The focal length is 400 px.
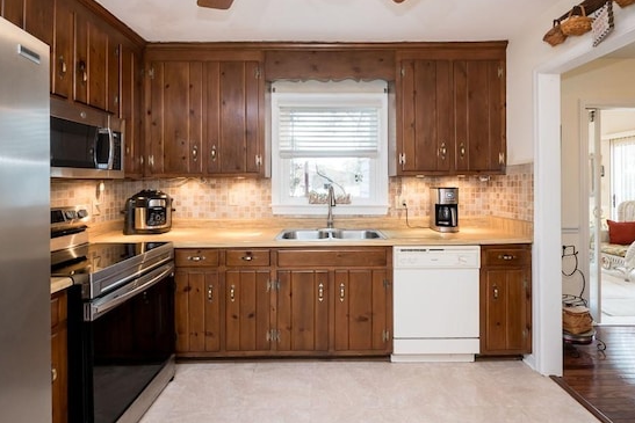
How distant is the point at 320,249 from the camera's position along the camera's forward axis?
287 centimetres

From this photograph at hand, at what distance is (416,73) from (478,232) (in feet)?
4.52

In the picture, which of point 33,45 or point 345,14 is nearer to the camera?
point 33,45

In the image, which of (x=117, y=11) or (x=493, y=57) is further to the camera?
(x=493, y=57)

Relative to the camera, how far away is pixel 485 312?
2.87m

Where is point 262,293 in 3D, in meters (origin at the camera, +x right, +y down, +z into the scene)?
(-0.39, 0.59, 2.89)

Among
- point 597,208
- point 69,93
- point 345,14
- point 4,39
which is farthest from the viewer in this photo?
point 597,208

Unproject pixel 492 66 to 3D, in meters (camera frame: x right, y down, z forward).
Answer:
(1.41, -1.17, 3.18)

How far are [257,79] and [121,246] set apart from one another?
162cm

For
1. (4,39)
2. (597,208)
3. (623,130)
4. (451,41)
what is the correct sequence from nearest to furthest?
(4,39) → (451,41) → (597,208) → (623,130)

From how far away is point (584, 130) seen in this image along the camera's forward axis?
3.59 metres

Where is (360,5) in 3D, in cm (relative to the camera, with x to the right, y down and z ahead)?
(27, -131, 252)

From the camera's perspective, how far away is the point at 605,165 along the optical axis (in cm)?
657

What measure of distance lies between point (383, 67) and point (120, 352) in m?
2.67

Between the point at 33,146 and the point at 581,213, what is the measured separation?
4.05m

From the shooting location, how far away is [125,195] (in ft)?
11.5

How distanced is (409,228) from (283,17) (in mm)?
1942

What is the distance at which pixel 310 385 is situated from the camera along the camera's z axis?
8.54ft

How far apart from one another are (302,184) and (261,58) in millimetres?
1093

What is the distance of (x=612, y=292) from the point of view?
16.0 feet

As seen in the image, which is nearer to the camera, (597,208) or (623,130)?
(597,208)

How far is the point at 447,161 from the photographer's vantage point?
3203mm

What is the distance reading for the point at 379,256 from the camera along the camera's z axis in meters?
2.88
